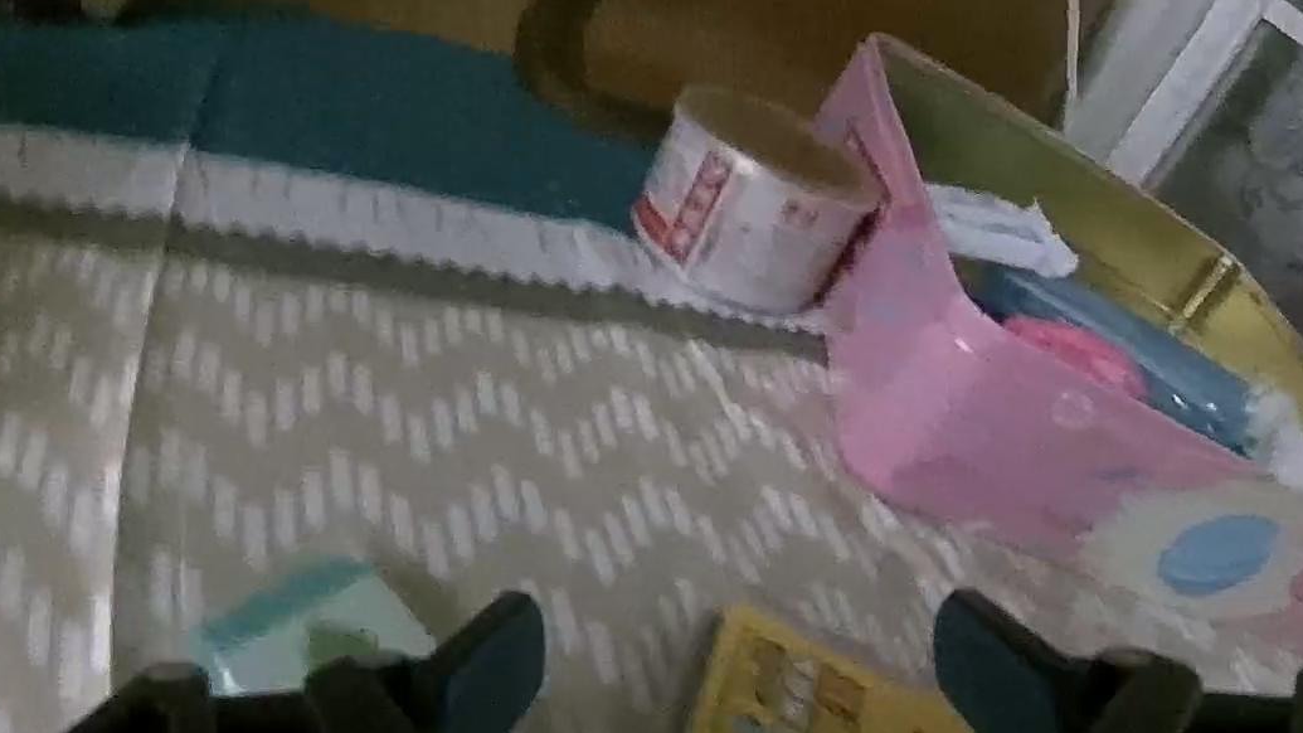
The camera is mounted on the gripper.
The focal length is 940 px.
Side to side, the width of the tape roll at x=749, y=205 is about 76 mm.
